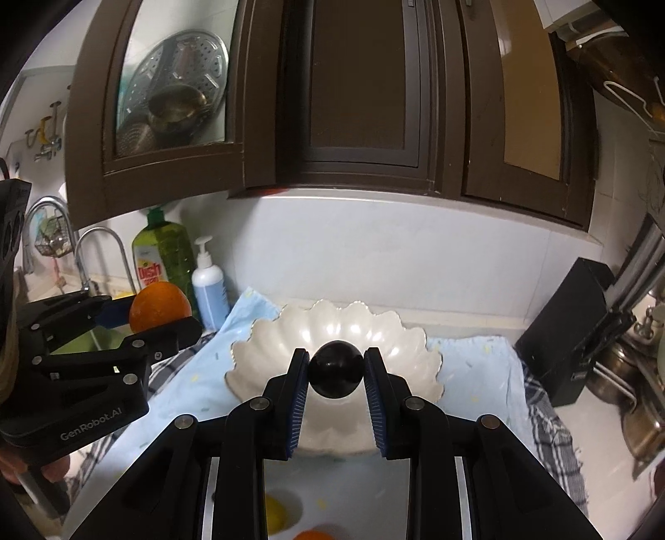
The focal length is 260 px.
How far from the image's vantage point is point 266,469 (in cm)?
22.9

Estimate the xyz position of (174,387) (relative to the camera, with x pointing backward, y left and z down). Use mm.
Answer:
(-315, 250, 157)

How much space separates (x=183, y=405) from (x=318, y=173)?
48.9 cm

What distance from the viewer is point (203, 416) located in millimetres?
280

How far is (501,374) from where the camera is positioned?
1.114 feet

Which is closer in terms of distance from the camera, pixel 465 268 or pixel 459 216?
pixel 459 216

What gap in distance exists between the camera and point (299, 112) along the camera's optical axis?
450 millimetres

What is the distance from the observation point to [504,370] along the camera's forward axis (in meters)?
0.343

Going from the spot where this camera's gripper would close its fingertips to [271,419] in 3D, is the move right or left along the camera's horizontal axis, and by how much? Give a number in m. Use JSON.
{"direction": "left", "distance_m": 0.022}

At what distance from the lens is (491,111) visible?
318mm

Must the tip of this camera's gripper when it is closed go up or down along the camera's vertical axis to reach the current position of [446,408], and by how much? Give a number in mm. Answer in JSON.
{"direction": "down", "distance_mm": 137}

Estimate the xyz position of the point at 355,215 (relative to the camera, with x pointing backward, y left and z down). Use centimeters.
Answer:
(-38.8, -3.1, -11.0)

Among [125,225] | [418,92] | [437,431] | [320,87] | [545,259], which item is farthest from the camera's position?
[125,225]

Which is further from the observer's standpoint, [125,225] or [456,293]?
[125,225]

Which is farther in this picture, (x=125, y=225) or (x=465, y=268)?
(x=125, y=225)

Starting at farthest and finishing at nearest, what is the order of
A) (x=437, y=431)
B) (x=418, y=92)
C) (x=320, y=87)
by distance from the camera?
(x=320, y=87) > (x=418, y=92) > (x=437, y=431)

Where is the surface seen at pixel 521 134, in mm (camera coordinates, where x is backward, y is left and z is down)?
(-329, -355, -290)

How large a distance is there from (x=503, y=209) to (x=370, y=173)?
0.275 meters

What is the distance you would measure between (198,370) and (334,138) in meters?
0.512

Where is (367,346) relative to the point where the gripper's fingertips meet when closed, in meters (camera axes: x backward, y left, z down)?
(-0.283, -0.050, 0.063)

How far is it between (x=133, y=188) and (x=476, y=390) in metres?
0.566

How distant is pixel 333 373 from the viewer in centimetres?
10.5

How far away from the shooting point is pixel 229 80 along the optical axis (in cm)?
28.3

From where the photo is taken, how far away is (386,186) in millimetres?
443

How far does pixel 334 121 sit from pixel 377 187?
0.601ft

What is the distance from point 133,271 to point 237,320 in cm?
36.9

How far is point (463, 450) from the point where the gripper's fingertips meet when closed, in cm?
8.1
